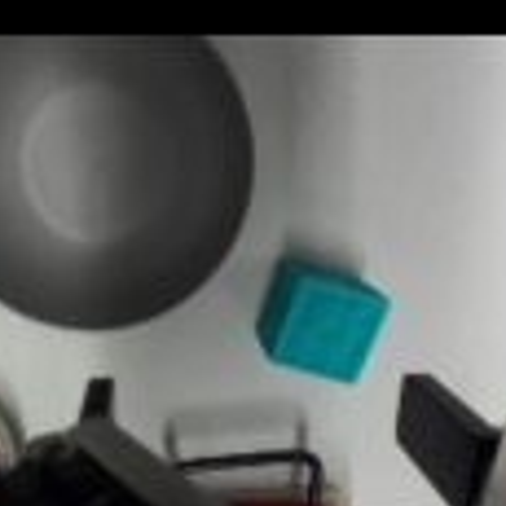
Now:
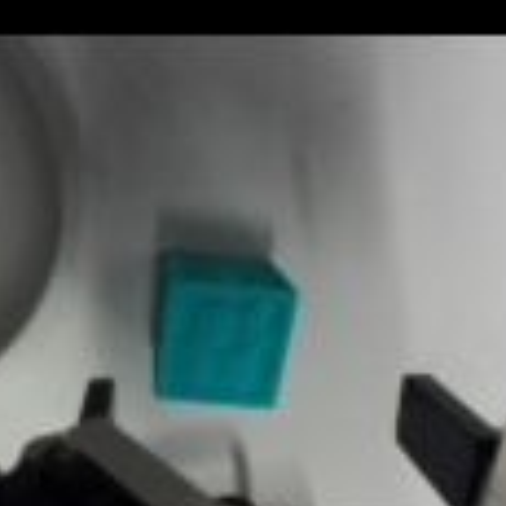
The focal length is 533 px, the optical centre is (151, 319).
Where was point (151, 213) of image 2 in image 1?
[279, 227]
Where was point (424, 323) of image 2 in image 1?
[464, 348]
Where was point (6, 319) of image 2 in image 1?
[171, 284]
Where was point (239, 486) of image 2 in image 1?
[296, 453]
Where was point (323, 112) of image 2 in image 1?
[420, 177]
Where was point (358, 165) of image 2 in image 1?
[438, 219]
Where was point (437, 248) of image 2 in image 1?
[484, 292]
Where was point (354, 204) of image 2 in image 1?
[429, 248]
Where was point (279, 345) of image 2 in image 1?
[368, 337]
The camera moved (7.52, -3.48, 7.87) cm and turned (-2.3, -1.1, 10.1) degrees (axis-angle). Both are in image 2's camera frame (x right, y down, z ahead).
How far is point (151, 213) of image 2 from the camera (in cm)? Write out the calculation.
Same point in image 1: (279, 227)
Lens distortion: small
Without the rotation = (279, 227) rotated by (2.3, 1.1, -10.1) degrees = (271, 182)
Disparity in x = 271 - 151 = 120 px
Pixels from centre = 271 - 151 = 120 px
Depth = (focal length * move right - pixels from centre * move ahead) / disparity = (533 * 7.52 - 120 * 7.87) / 120 = (4008.16 - 944.4) / 120 = 3063.76 / 120 = 25.5 cm
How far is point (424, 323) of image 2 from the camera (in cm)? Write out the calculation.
Same point in image 1: (464, 348)
Lens distortion: small
Without the rotation = (464, 348) rotated by (2.3, 1.1, -10.1) degrees = (476, 270)
Disparity in y = 270 - 323 = -53 px
Pixels from centre = 270 - 319 = -49 px
Depth = (focal length * move down - pixels from centre * move ahead) / disparity = (533 * (-3.48) - (-49) * 7.87) / (-53) = (-1854.84 - (-385.63)) / (-53) = -1469.21 / (-53) = 27.7 cm
